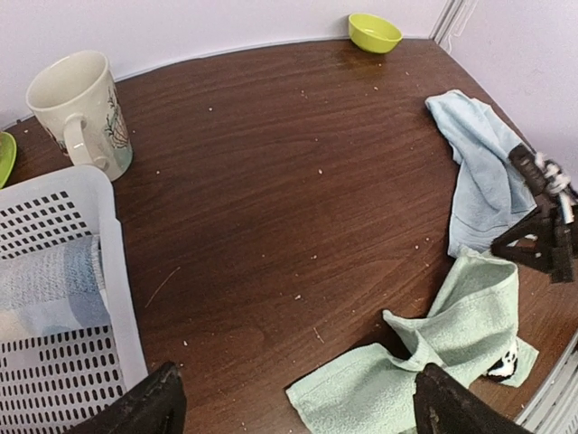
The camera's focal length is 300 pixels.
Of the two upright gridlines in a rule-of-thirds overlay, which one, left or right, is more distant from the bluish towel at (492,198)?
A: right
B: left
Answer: B
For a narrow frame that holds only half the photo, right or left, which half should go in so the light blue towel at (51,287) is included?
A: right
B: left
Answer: B
